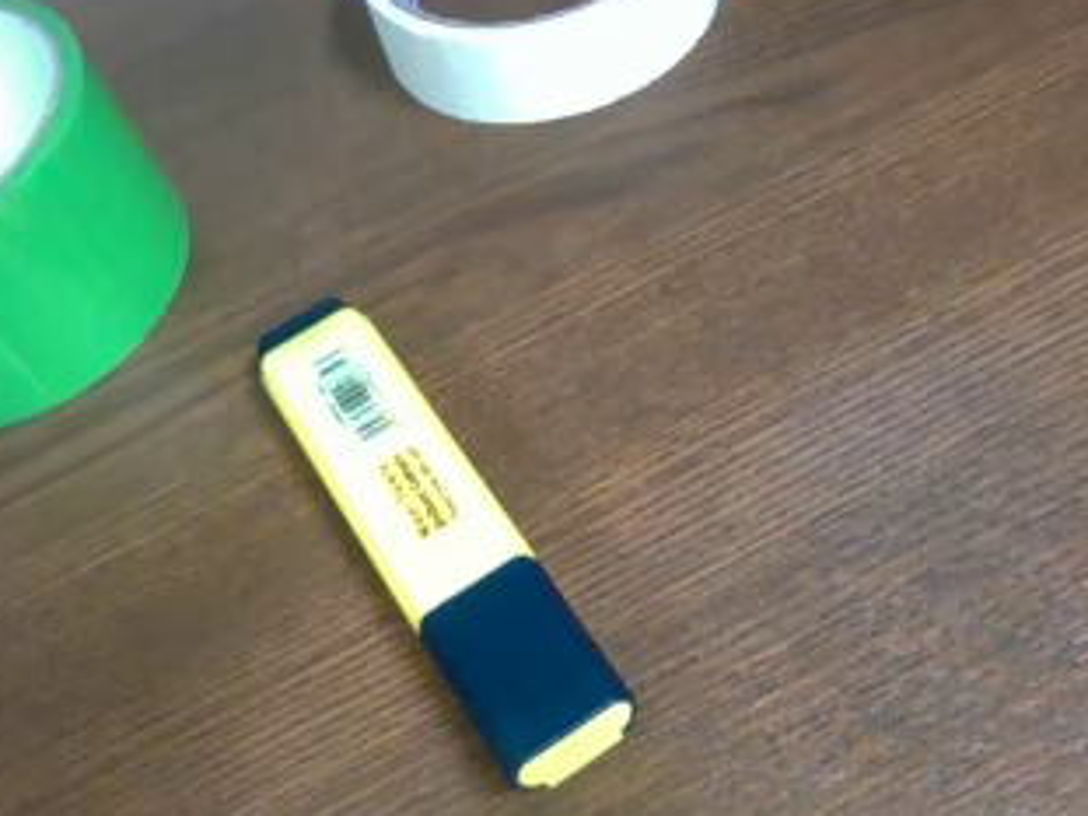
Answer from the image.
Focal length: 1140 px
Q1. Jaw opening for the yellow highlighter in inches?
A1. About 0.9in across.

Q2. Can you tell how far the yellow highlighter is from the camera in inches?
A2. That's 7.4in.

